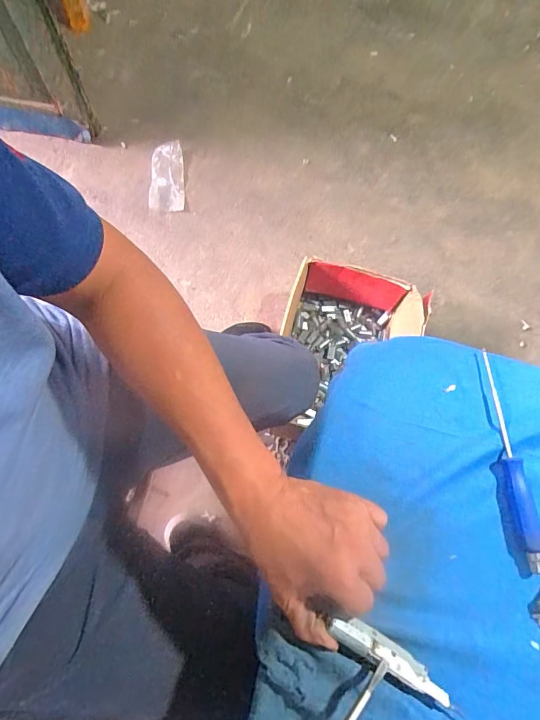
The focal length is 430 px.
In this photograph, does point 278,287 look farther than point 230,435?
Yes

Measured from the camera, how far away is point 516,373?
1.408 feet

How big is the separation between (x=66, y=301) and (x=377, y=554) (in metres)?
0.316

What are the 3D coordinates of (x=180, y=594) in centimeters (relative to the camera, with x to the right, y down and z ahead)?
(-9.5, 25.0, 47.9)

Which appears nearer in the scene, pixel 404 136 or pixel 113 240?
pixel 113 240

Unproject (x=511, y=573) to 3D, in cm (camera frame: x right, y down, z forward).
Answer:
(20.5, 17.9, 37.3)

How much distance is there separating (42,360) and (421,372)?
0.343 meters

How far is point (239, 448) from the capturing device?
0.344 metres

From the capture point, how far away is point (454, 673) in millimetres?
346

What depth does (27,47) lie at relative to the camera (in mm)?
911

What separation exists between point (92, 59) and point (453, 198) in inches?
48.82

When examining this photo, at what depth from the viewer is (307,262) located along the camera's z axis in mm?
974

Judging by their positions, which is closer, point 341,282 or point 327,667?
point 327,667

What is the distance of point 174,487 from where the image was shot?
974 millimetres

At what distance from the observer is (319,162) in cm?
127.3

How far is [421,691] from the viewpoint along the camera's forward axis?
33.0cm

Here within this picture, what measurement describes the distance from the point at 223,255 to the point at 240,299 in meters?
0.138

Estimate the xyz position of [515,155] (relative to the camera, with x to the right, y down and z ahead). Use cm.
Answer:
(79.6, -66.4, 132.5)

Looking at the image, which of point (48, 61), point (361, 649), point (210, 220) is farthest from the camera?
point (210, 220)

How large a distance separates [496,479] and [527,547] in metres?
0.057

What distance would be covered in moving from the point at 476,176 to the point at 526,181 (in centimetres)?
15.2

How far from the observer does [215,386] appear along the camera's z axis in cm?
34.9

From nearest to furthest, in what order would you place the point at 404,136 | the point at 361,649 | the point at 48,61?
the point at 361,649, the point at 48,61, the point at 404,136
